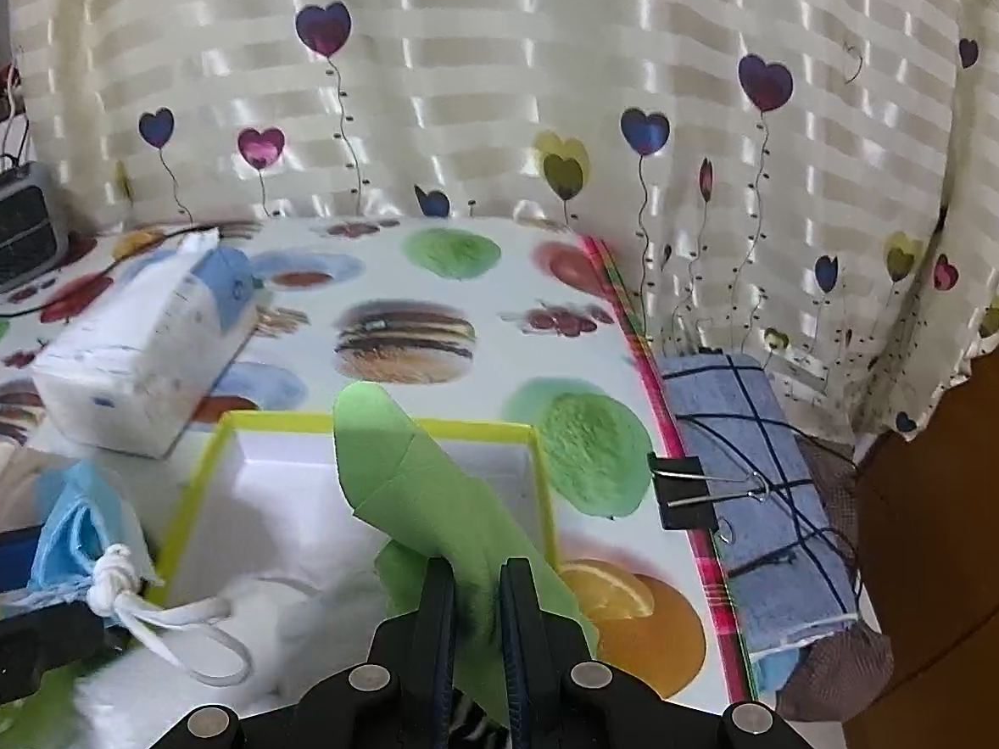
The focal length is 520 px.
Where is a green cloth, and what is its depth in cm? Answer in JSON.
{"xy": [401, 482], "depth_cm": 12.1}
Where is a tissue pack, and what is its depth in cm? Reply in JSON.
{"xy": [133, 367], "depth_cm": 21.0}
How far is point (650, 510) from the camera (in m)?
0.250
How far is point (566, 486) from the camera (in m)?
0.258
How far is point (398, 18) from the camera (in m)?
0.353
